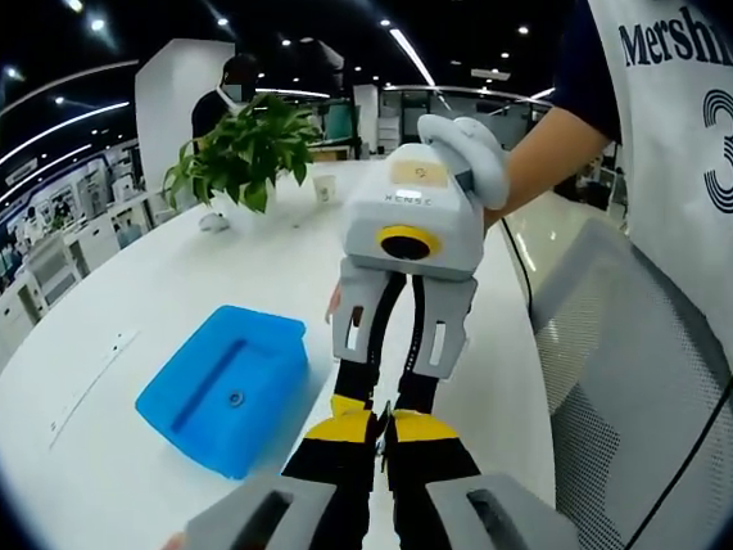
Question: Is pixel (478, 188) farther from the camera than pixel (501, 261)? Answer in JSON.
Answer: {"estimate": false}

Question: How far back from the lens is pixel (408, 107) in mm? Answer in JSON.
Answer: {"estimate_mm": 5525}

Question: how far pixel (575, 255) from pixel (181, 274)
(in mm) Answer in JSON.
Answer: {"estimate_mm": 693}

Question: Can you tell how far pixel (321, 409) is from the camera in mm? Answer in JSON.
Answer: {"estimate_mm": 228}

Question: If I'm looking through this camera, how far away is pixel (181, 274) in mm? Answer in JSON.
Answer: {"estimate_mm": 479}

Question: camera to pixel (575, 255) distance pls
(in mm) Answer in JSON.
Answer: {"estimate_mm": 272}

